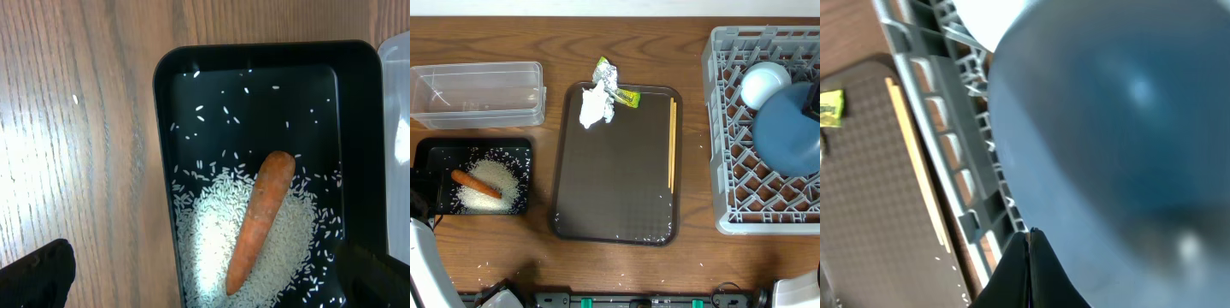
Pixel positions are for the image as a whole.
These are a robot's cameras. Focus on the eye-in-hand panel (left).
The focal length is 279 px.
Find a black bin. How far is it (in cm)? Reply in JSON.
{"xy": [167, 128], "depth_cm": 22.3}
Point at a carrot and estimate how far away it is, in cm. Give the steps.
Position in the image: (259, 213)
Edges: (237, 290), (283, 151)
Apparent size = sqrt((283 - 237)**2 + (290 - 151)**2) = 146 px
Real size ~ 12.6 cm
Distance from the camera = focal length * real size / apparent size = 279 * 12.6 / 146 = 24.1 cm
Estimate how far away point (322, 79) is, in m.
0.256
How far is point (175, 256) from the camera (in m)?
0.235
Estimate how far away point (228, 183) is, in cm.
24.1
